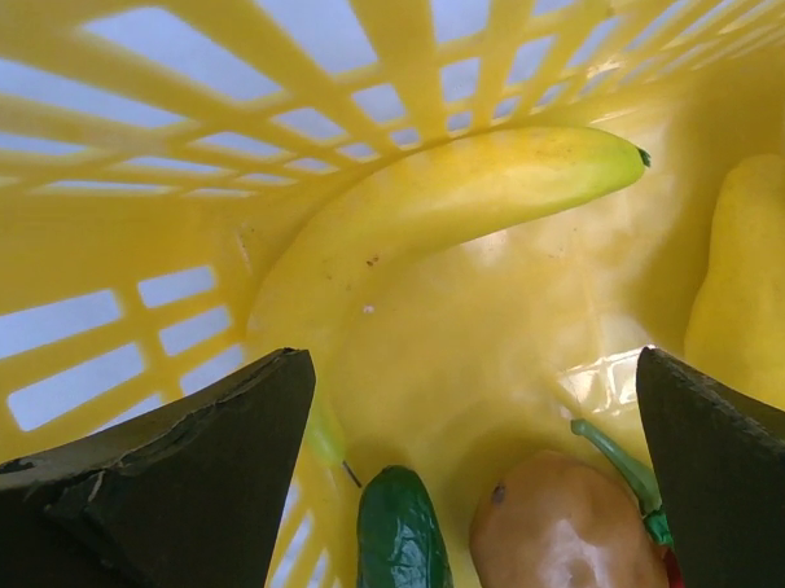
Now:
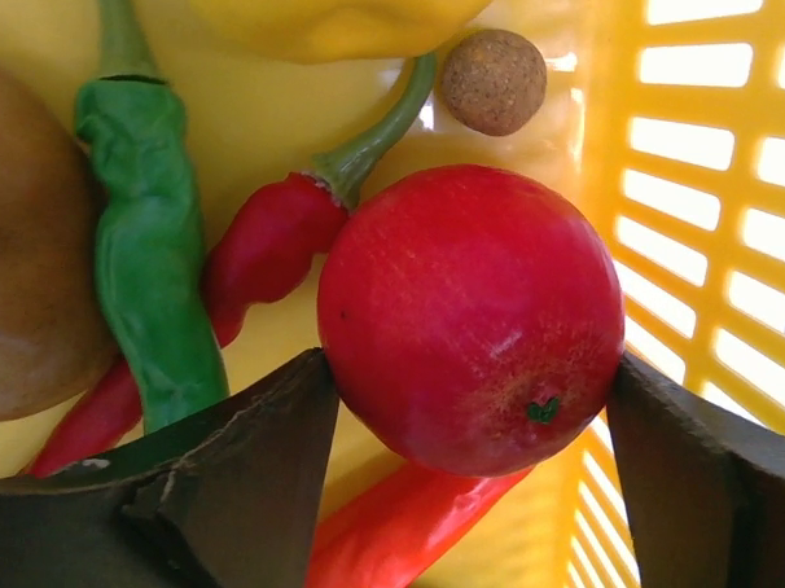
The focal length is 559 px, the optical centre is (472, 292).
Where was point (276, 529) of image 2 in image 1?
on the gripper
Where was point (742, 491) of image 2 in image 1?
on the gripper
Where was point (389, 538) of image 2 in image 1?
out of view
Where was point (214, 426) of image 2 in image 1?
on the gripper
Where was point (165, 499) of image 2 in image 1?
on the gripper
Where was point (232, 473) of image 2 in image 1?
on the gripper
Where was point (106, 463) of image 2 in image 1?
on the gripper
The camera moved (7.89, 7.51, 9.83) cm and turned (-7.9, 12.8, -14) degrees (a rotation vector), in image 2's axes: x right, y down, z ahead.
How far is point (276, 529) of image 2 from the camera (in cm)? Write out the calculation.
Match in image 1: it moves with the camera, so can't triangulate
Estimated depth: about 10.3 cm
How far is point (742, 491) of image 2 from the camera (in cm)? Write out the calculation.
Match in image 1: it moves with the camera, so can't triangulate
Estimated depth: about 7.1 cm
